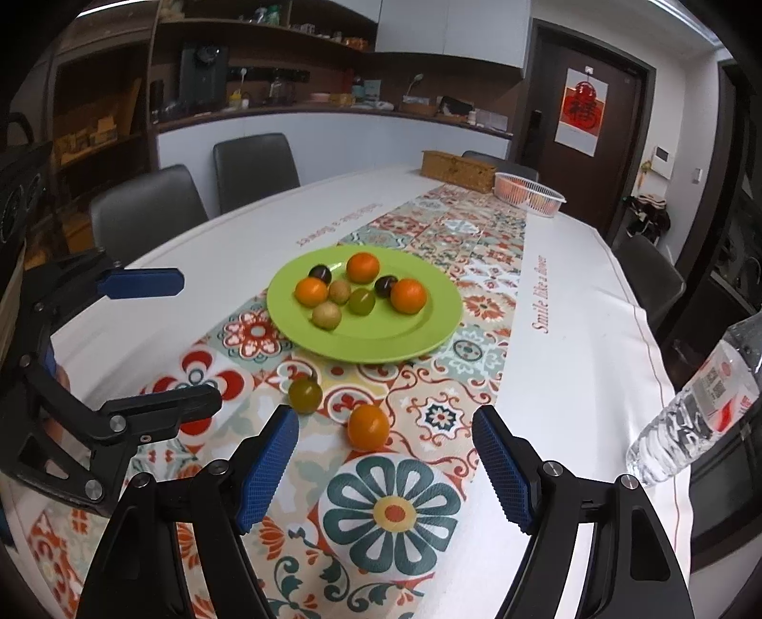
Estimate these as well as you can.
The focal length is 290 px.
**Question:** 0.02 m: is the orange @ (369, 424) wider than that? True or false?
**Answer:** True.

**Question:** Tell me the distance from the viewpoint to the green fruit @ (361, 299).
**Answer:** Approx. 0.305 m.

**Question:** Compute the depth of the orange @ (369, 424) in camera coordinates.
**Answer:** Approx. 0.196 m.

